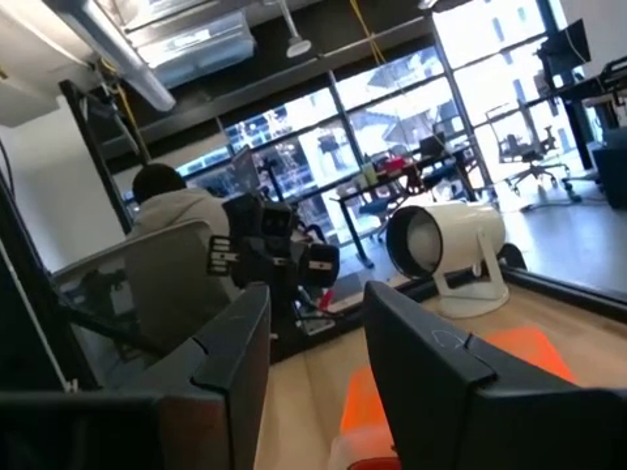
point-to-point distance the point at x=421, y=133–the table at pixel x=302, y=393	430 cm
closer to camera (the table at pixel x=302, y=393 vs the point at x=469, y=94)	the table at pixel x=302, y=393
camera proximity the point at x=421, y=133 vs the point at x=171, y=38	the point at x=171, y=38
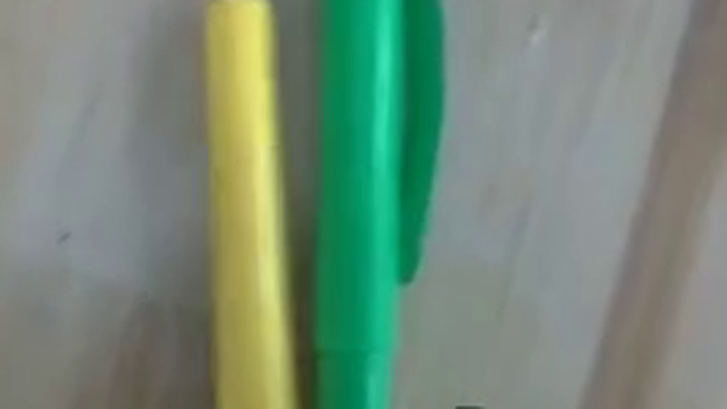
point-to-point distance the slim yellow highlighter at pixel x=259, y=391–the point at x=86, y=264	3 cm
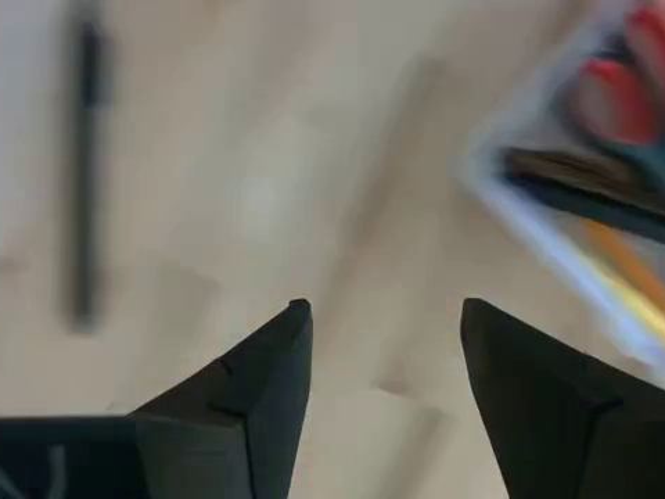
point-to-point distance the orange pencil at pixel x=647, y=300–the point at x=279, y=434	20 cm
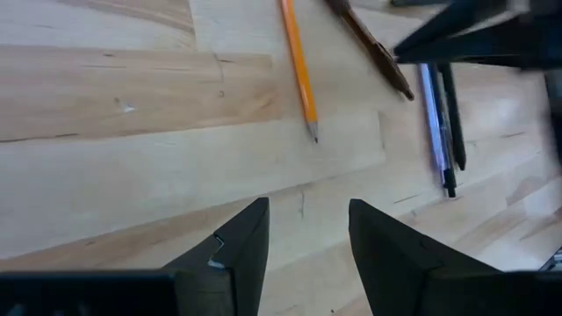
point-to-point distance the pencil at pixel x=299, y=68–the point at x=506, y=72	35 cm
